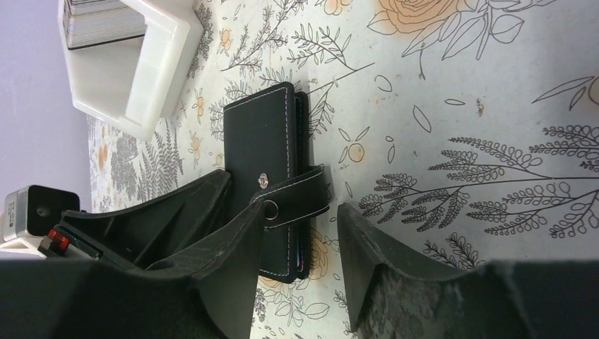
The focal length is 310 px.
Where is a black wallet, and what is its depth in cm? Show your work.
Pixel: (265, 120)
Edges: (274, 86), (277, 280)
Size in pixels = √((277 - 274)² + (280 - 86)²) = 194 px
True size ≈ 10.5 cm
Depth = focal length · true size / size in pixels = 310 · 10.5 / 194 = 16.8 cm
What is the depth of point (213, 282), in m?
0.066
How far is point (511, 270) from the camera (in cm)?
3.3
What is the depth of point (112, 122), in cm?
26.8
